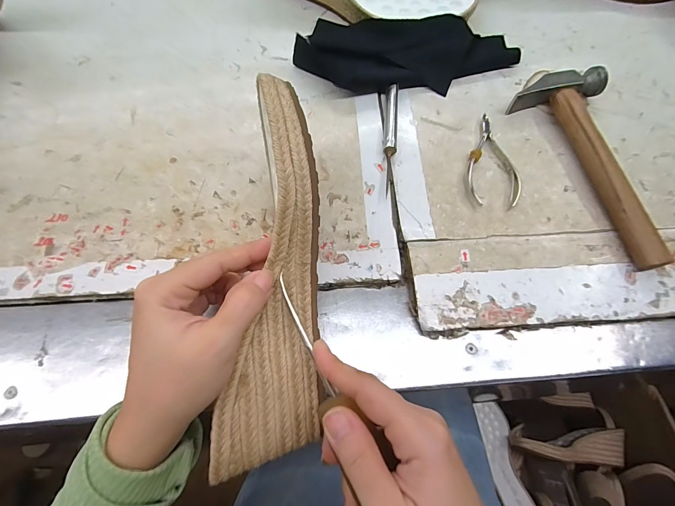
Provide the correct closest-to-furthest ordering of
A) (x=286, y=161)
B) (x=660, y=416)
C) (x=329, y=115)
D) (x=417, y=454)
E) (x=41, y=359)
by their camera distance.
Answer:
1. (x=417, y=454)
2. (x=286, y=161)
3. (x=41, y=359)
4. (x=329, y=115)
5. (x=660, y=416)

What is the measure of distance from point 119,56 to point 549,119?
0.453 metres

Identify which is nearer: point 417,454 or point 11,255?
point 417,454

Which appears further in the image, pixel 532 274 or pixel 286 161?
pixel 532 274

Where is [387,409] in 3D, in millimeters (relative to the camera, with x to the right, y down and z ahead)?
(26, 81, 177)

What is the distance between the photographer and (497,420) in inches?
28.42

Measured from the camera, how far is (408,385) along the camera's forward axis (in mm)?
260

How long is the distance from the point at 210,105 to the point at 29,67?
0.657ft

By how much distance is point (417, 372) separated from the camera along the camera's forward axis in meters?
0.264

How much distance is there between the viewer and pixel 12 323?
0.271m

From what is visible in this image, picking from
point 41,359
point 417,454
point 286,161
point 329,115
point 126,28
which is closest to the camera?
point 417,454

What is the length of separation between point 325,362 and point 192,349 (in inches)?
2.88

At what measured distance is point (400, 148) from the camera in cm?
32.3

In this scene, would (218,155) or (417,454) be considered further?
(218,155)

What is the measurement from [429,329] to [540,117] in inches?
9.72

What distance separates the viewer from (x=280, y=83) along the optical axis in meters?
0.215

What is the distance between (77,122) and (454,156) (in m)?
0.364

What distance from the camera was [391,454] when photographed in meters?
0.177

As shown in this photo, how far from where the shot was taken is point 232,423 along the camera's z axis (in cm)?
20.0

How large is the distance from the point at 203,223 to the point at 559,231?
304 millimetres

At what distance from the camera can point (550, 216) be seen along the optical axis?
29.6 centimetres

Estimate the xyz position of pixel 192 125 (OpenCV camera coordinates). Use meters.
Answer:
(-0.140, -0.123, 0.325)

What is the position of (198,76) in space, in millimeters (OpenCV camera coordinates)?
(-144, -184, 350)
